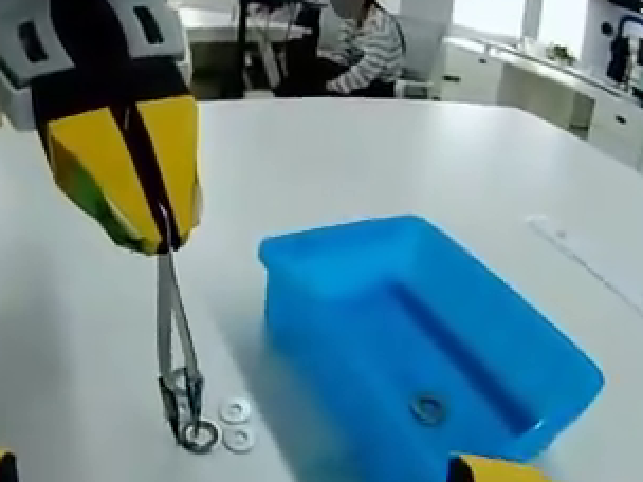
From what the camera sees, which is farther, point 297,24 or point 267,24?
point 297,24

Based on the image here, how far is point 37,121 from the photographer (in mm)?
116

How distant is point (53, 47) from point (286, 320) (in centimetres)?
17.1

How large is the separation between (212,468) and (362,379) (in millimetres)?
78

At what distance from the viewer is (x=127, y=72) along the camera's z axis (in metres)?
0.132

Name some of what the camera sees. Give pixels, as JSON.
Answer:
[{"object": "tweezers", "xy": [174, 347]}]

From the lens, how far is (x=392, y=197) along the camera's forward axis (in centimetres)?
44.6

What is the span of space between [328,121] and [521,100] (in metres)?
2.821

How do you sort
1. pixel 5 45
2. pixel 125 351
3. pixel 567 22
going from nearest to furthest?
pixel 5 45 → pixel 125 351 → pixel 567 22

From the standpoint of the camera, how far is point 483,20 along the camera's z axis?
4.565 m

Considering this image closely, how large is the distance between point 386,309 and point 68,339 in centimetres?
19.8

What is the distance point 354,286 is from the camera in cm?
29.4

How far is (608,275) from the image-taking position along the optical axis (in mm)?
383

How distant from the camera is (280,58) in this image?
87.18 inches

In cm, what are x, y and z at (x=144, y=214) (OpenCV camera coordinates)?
(-4.8, -0.8, 11.6)

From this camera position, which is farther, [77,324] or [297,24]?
[297,24]

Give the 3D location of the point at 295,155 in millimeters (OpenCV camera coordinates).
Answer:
(-29, -99, 509)

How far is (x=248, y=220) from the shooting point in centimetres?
36.6
